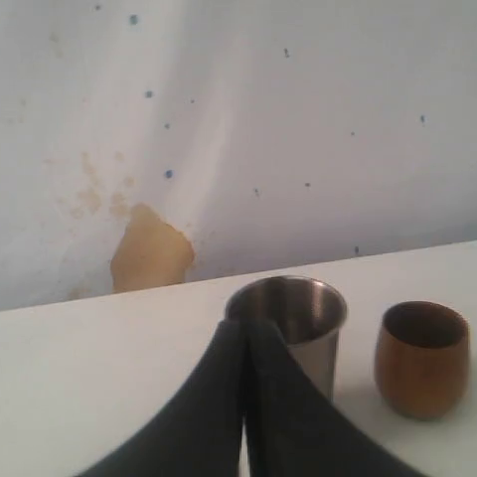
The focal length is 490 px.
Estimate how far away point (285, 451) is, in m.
0.065
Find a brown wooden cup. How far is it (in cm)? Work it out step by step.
Position in the image: (420, 359)
Opposite edges: (421, 301), (421, 420)
Size in pixels = 420 - 301 = 119 px
Real size ≈ 9.8 cm
Depth = focal length × real size / size in pixels = 490 × 9.8 / 119 = 40.4 cm
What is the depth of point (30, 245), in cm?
66.6
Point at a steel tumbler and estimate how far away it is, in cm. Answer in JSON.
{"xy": [304, 322], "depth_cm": 41.6}
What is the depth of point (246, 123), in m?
0.641
